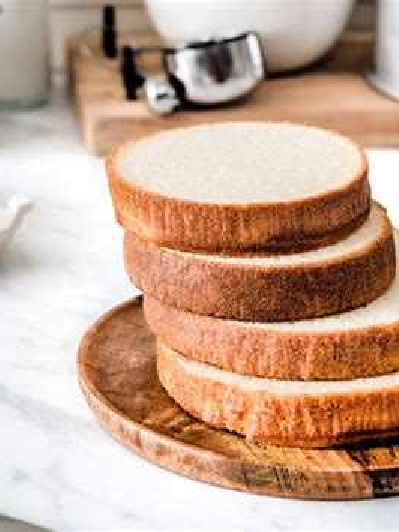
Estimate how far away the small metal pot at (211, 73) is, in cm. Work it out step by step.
Edge pixels: (143, 86), (264, 62)
True size ≈ 16.3 cm
Apparent size = √((264 − 143)² + (86 − 62)²) = 123 px
Focal length ≈ 1270 px
Depth = focal length × true size ÷ apparent size = 1270 × 16.3 ÷ 123 = 168.3 cm
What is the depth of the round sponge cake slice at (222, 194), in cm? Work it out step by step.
Edge pixels: (109, 191), (368, 179)
True size ≈ 20.1 cm
Apparent size = √((368 − 109)² + (191 − 179)²) = 259 px
Depth = focal length × true size ÷ apparent size = 1270 × 20.1 ÷ 259 = 98.6 cm
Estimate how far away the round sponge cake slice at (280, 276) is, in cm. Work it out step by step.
Edge pixels: (134, 285), (395, 253)
True size ≈ 19.4 cm
Apparent size = √((395 − 134)² + (285 − 253)²) = 263 px
Depth = focal length × true size ÷ apparent size = 1270 × 19.4 ÷ 263 = 93.7 cm
